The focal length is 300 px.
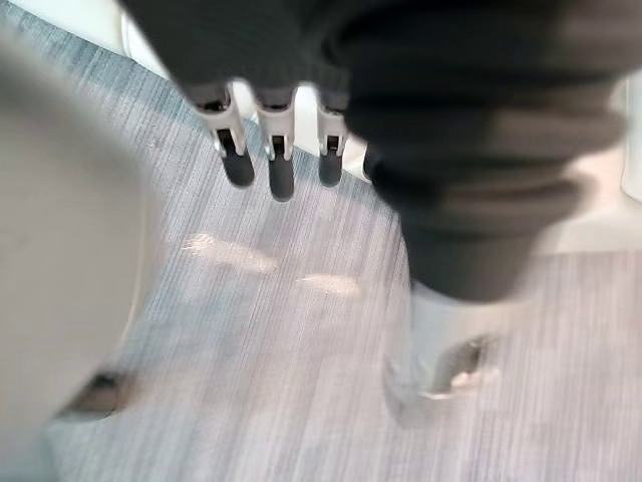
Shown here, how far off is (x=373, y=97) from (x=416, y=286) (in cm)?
9.2

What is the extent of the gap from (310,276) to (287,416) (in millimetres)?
305

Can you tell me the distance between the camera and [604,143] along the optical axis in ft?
0.21

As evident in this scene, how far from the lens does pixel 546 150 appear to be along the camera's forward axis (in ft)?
0.21

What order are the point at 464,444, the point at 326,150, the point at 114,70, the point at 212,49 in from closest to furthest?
1. the point at 212,49
2. the point at 326,150
3. the point at 114,70
4. the point at 464,444

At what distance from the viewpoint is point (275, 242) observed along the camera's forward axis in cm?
68.9

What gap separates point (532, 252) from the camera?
0.10m

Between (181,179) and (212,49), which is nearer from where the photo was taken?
(212,49)

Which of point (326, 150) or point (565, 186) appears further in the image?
point (326, 150)

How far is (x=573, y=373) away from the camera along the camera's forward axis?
2.595 feet

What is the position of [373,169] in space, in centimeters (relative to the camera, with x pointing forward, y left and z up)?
(8.1, -1.3, 2.1)

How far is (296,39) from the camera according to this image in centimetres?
5.4

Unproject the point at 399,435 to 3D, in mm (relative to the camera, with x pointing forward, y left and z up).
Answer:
(735, -177, -455)

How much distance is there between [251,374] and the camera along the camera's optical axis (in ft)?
2.07

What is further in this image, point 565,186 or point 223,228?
point 223,228

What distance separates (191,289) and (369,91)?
0.60m

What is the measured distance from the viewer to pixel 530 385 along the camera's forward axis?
30.25 inches

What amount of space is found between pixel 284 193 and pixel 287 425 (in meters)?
0.61

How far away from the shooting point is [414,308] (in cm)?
18.2

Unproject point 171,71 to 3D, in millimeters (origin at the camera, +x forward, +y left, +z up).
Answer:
(63, 32, 36)

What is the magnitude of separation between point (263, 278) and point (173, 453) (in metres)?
0.35

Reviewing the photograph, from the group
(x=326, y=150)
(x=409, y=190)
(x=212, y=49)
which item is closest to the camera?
(x=212, y=49)

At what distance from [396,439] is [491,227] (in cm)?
80.6
